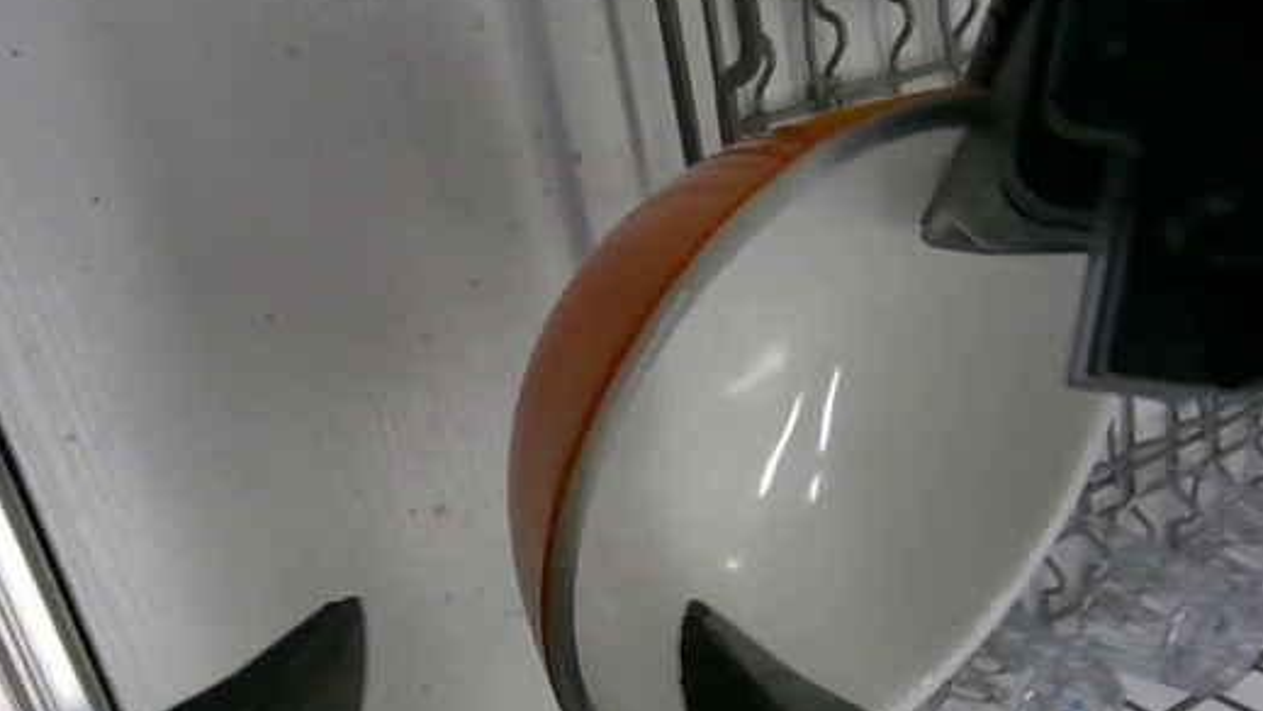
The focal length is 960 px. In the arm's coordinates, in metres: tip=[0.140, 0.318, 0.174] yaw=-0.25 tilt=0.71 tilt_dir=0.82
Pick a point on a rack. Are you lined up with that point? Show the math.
Rack: at (787, 47)
Going straight down, the gripper lands at: (514, 580)
Gap right in the image ≈ 0.164 m
Gap up in the image ≈ 0.107 m
Image right, in the arm's axes = (cos(yaw), sin(yaw)) = (cos(-0.25), sin(-0.25)) = (0.969, -0.247)
Image up, in the arm's axes = (-sin(yaw), cos(yaw)) = (0.247, 0.969)
Move = gap right × image right + gap up × image up = 0.164 × (0.969, -0.247) + 0.107 × (0.247, 0.969) = (0.185, 0.063) m
Target = tip + move = (0.140, 0.318) + (0.185, 0.063) = (0.325, 0.381) m
Distance to move = √(0.185² + 0.063²) = 0.195 m
Lined up (within 0.02 m)? 0.195 ≥ 0.02, so no
